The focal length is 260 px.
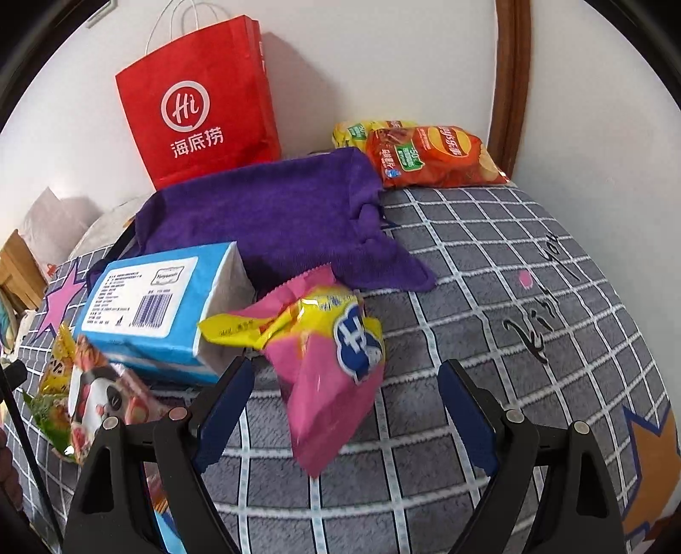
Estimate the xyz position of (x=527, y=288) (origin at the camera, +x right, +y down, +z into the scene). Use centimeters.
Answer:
(15.9, -0.1, 19.0)

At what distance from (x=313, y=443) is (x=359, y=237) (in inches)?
5.78

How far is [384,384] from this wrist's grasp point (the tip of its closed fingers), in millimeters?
39

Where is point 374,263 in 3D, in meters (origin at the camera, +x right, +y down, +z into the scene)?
(0.021, -0.019, 0.190)

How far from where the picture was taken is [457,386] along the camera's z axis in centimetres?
8.8

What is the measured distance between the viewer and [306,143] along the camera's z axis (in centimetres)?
44.1

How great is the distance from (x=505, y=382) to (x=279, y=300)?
149 millimetres

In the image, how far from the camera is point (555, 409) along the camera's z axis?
0.391 ft

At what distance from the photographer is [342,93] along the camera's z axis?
1.235 ft

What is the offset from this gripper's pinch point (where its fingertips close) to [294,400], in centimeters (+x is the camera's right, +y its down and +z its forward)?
(-2.1, 0.6, -3.5)

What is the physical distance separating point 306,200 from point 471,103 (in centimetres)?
42.7

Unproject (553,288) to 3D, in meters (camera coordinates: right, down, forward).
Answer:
(0.194, -0.002, 0.188)

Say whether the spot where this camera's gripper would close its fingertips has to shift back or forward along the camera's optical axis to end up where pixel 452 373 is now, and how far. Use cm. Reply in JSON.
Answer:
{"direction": "back", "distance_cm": 3.4}

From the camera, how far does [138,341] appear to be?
0.12 meters

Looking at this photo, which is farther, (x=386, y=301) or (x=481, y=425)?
(x=386, y=301)

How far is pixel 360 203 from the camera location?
23.4 cm

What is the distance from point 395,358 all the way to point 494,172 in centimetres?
30.1

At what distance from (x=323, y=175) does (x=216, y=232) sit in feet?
0.50

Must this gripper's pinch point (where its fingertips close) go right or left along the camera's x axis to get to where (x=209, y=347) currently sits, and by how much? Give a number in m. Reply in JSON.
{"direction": "left", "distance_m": 0.076}

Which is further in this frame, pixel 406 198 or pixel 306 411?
pixel 406 198

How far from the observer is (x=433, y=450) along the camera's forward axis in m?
0.12

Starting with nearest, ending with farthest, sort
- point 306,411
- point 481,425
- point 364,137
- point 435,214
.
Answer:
point 481,425 < point 306,411 < point 435,214 < point 364,137

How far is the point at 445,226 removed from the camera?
0.25 metres

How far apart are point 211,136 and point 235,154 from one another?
51 mm

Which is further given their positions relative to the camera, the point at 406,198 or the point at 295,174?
the point at 295,174

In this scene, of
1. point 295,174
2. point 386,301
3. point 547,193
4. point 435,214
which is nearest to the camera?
point 386,301

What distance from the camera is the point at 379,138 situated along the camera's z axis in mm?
303
